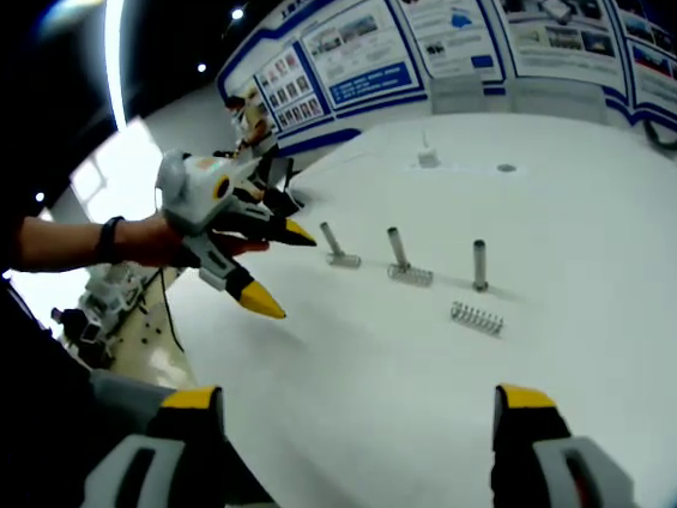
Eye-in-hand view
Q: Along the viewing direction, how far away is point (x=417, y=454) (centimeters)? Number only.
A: 13.4
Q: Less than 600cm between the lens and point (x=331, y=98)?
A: yes
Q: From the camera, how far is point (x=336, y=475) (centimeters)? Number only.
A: 14.2
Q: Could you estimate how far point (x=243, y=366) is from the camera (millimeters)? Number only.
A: 275
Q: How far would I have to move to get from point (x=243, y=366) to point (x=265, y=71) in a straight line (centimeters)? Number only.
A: 370.1
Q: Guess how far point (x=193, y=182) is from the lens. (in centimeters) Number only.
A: 19.8
